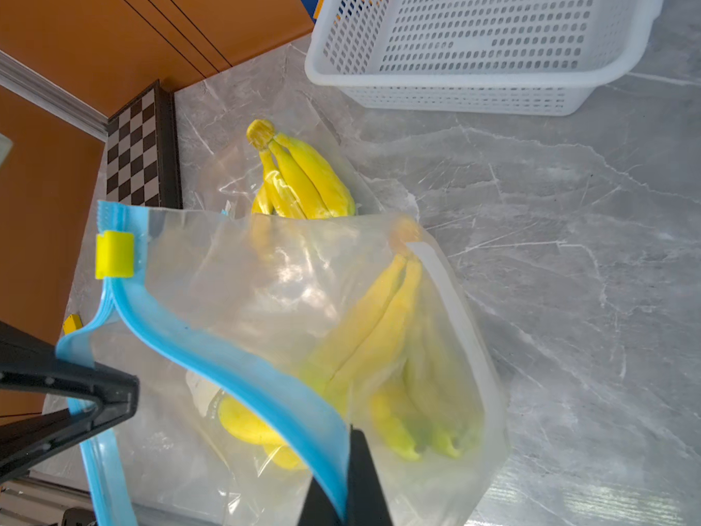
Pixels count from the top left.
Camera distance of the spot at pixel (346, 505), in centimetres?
7.0cm.
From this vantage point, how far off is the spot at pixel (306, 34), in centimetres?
61.0cm.
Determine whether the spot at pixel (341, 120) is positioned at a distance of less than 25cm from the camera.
No.
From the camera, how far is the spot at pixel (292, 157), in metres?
0.490m.
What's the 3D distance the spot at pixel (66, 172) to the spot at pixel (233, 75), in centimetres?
46.3cm.
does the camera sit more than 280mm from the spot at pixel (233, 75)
Yes.
